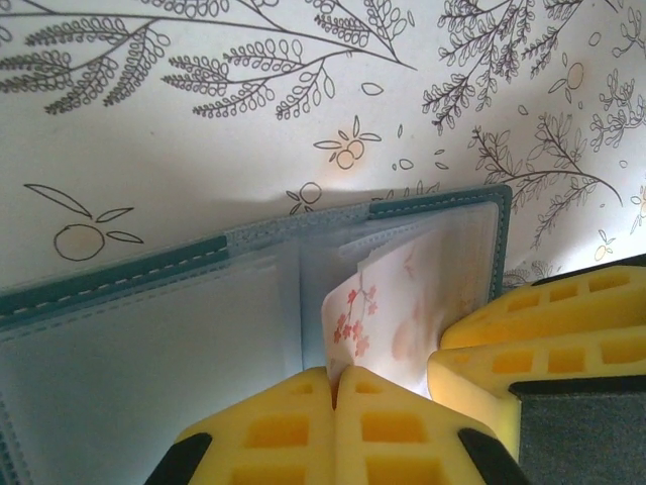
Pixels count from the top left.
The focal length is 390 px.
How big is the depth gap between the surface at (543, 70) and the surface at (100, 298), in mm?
48

